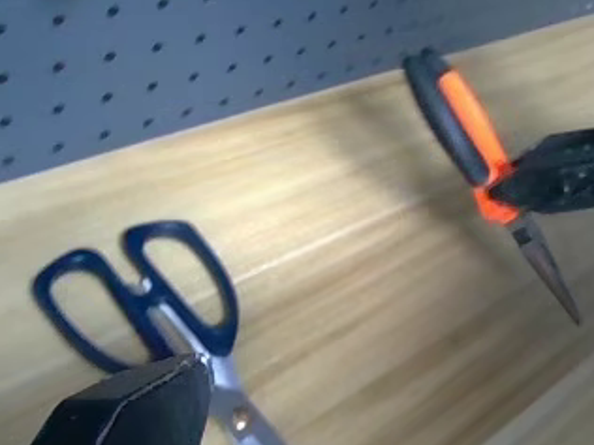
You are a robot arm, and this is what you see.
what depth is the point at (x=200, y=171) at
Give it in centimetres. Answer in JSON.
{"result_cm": 41.7}
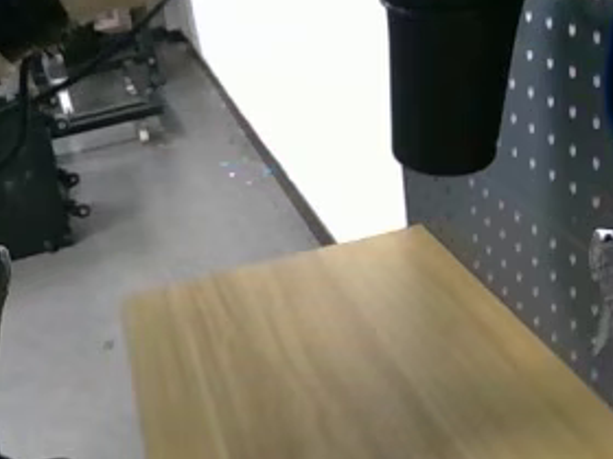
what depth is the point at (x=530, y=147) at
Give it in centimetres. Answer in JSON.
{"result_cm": 56.5}
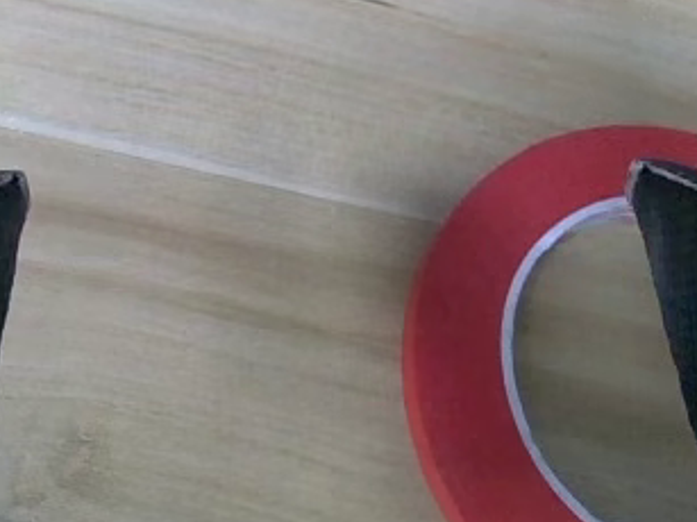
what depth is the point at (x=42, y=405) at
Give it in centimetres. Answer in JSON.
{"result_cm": 17.6}
